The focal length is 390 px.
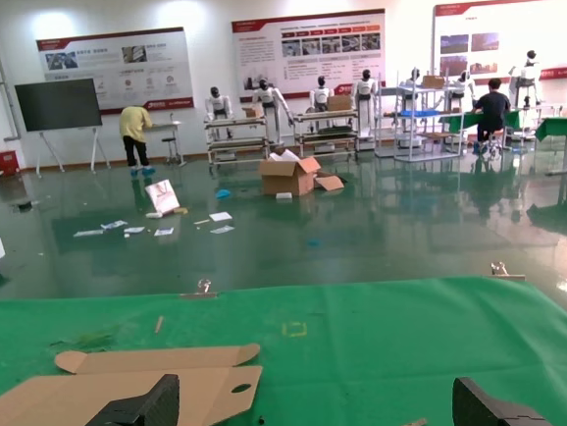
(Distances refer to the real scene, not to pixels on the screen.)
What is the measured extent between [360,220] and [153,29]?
5021 millimetres

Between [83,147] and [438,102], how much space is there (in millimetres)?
5943

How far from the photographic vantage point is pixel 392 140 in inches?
250.72

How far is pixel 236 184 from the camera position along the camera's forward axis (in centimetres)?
539.6

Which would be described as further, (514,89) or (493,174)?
(514,89)

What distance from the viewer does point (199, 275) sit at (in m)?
2.646

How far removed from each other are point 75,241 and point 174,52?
413.4cm

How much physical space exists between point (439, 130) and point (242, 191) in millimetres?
3378

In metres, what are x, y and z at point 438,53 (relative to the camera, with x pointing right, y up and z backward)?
(2.477, 2.556, -6.111)

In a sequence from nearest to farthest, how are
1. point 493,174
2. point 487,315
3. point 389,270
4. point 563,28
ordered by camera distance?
point 487,315 < point 389,270 < point 493,174 < point 563,28

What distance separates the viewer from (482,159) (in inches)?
222.81

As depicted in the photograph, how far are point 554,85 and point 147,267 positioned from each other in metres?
6.720

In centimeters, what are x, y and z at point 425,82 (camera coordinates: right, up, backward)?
(220.2, 201.9, -593.1)

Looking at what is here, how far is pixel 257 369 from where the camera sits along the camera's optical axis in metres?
0.504

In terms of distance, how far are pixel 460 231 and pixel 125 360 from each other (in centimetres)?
305.6

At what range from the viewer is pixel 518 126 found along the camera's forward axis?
577.1 cm

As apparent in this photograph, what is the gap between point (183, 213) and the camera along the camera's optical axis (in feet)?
13.654

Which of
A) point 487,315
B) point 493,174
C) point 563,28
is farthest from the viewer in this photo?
point 563,28

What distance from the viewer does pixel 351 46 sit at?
6315mm

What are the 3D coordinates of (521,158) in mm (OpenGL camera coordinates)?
(3451, 791, -5461)

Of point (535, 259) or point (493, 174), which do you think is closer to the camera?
point (535, 259)

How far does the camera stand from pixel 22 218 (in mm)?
4410
